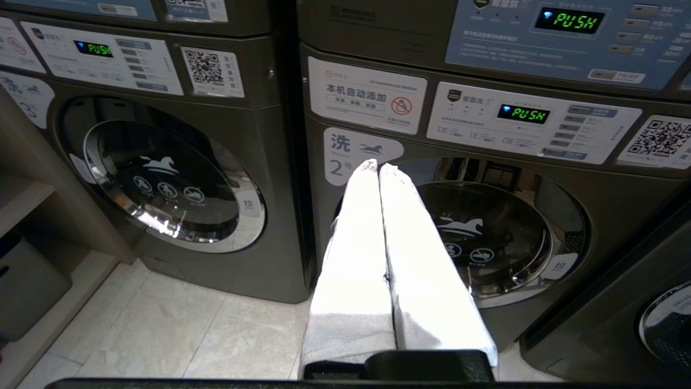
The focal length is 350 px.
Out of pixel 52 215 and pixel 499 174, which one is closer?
pixel 499 174

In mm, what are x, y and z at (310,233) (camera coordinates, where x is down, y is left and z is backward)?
(110, 108, -1070)

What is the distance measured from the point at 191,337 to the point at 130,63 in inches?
38.00

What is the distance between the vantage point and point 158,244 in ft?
3.809

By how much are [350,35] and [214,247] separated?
0.786 m

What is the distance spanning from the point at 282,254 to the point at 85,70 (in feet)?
2.090

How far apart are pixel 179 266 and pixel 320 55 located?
1.019 metres

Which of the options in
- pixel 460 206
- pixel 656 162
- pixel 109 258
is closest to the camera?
pixel 656 162

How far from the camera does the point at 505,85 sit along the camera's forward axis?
499mm

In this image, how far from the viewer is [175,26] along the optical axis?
559mm

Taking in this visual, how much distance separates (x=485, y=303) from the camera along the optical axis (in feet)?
3.091

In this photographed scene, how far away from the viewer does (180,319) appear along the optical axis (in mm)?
1276

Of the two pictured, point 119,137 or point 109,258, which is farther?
point 109,258

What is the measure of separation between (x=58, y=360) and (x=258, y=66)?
49.71 inches

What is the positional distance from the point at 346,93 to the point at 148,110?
0.428 meters

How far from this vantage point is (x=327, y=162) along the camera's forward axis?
0.709 m

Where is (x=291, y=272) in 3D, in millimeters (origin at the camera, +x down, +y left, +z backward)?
(238, 174, -1129)

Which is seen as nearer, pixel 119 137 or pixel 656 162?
pixel 656 162

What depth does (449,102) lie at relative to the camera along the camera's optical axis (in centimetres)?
53.8

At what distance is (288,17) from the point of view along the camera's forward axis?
58.2 centimetres

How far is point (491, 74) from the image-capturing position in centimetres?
48.9

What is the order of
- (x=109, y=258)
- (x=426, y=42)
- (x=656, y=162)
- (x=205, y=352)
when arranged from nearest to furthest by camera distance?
(x=426, y=42) < (x=656, y=162) < (x=205, y=352) < (x=109, y=258)

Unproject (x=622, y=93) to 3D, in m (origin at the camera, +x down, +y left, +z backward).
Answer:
(-0.138, -0.370, -0.473)
